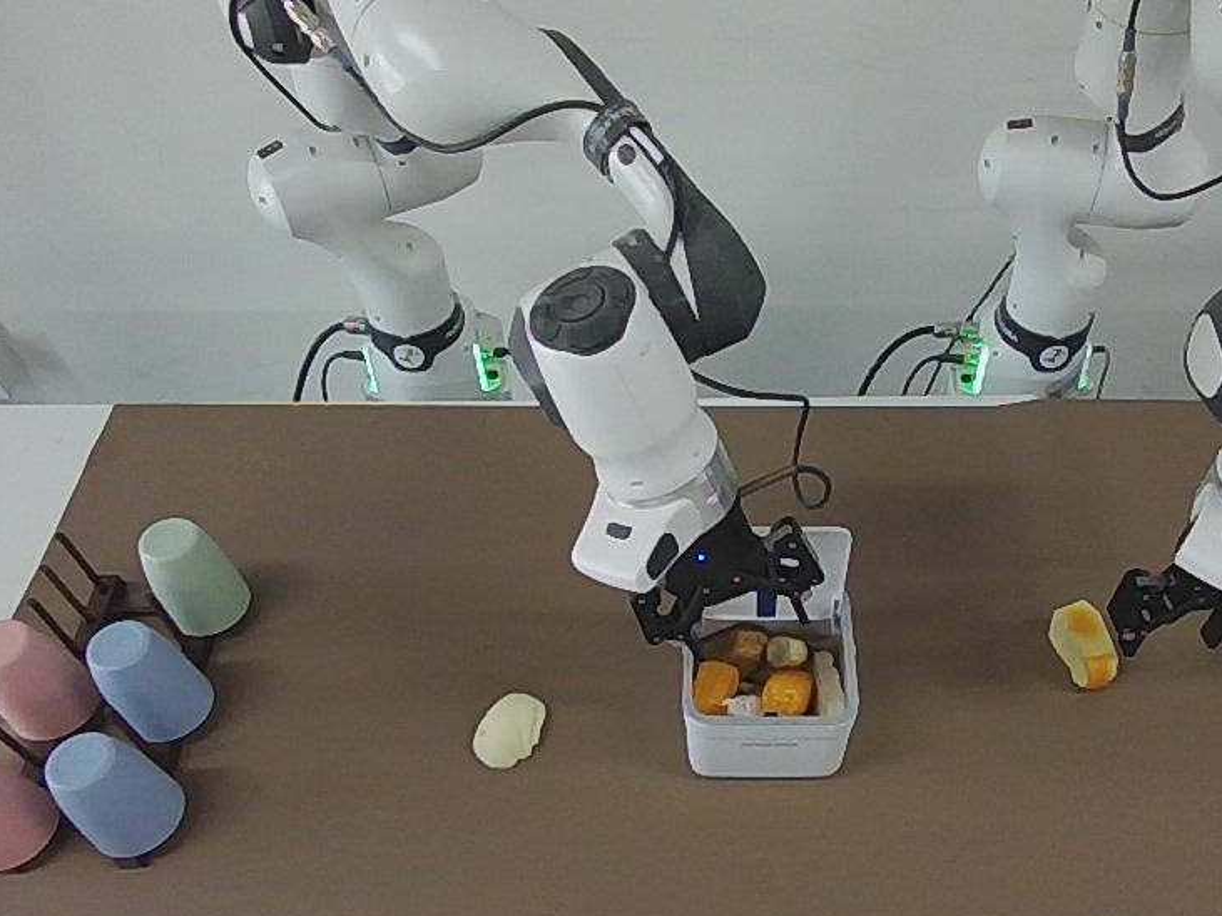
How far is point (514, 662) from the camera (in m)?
1.020
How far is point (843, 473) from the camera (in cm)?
118.1
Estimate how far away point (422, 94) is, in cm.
70.7
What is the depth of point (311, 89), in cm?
97.0
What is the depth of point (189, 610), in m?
0.980
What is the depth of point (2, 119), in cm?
155.8
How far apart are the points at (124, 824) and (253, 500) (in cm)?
41.4
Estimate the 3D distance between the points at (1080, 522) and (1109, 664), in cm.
21.0
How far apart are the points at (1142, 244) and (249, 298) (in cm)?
160.9
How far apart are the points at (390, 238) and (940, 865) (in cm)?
90.4
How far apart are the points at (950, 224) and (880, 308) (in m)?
0.210
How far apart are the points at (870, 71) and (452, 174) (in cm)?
74.3
